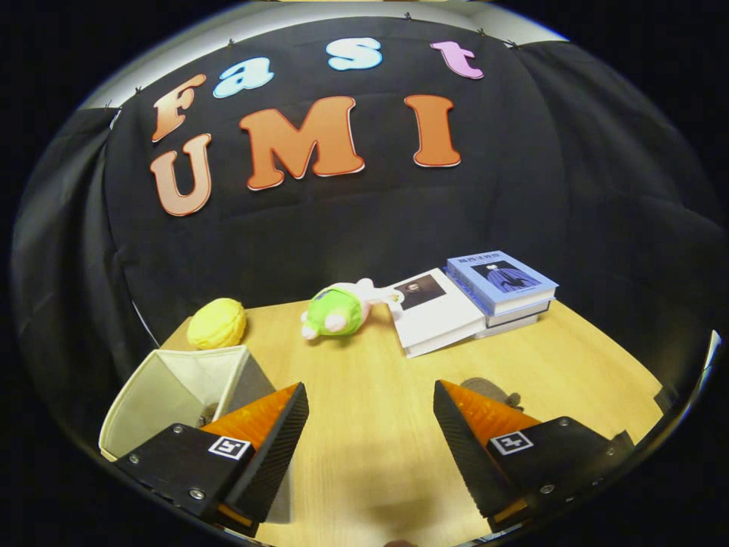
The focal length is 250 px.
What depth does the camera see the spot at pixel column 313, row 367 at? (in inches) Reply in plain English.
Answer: 16.9 in from the camera.
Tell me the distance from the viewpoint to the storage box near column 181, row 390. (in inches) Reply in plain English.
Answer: 11.1 in.
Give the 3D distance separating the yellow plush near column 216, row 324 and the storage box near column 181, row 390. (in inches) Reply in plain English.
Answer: 8.7 in or so.
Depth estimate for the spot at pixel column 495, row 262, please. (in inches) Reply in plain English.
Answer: Maybe 20.8 in.
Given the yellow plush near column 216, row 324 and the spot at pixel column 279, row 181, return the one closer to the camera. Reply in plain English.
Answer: the yellow plush near column 216, row 324
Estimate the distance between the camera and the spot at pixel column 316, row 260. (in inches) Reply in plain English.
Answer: Roughly 30.2 in.
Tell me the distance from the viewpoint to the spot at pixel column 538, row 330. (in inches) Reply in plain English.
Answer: Roughly 16.3 in.
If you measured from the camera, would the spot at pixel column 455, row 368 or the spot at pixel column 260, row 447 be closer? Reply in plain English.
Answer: It looks like the spot at pixel column 260, row 447 is nearer.
